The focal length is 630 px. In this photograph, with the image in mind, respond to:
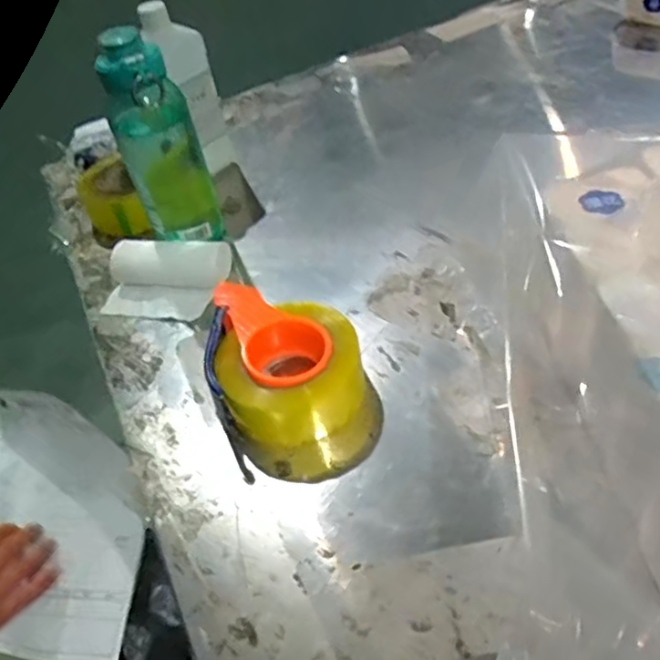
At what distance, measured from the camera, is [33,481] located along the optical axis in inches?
28.86

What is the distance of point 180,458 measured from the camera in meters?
0.56

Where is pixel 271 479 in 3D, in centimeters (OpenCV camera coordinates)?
(-4.9, 12.3, 52.4)

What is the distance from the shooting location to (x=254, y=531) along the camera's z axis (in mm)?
496

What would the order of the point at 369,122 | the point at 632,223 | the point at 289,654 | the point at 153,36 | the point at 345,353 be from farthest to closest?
the point at 369,122
the point at 153,36
the point at 345,353
the point at 632,223
the point at 289,654

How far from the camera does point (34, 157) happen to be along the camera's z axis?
4.765 ft

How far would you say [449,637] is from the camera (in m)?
0.42

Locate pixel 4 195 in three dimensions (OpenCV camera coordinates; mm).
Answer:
(-760, -313, 1476)

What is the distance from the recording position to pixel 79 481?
2.374ft

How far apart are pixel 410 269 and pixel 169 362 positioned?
273 mm

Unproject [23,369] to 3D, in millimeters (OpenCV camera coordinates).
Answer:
(-810, 105, 1673)

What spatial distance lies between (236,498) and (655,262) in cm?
36.6

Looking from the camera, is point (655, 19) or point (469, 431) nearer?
point (469, 431)

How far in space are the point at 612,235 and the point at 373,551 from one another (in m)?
0.30

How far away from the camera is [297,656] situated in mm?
427

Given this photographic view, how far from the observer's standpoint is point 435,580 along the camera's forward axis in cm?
44.9

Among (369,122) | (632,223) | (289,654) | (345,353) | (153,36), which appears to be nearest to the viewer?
(289,654)

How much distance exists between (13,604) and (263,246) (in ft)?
1.52

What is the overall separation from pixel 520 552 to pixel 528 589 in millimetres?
25

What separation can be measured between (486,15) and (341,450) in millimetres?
953

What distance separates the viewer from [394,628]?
430 millimetres

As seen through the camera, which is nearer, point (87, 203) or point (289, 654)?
point (289, 654)
